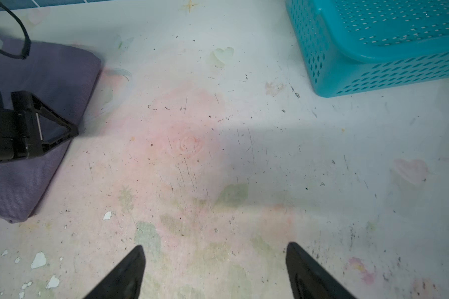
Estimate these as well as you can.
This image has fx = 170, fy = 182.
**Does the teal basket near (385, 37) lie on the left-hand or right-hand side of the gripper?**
right

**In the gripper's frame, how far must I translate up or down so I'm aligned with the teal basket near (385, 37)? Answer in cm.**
up: 12.2 centimeters

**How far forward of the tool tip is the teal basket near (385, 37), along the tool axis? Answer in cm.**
24.6 centimeters

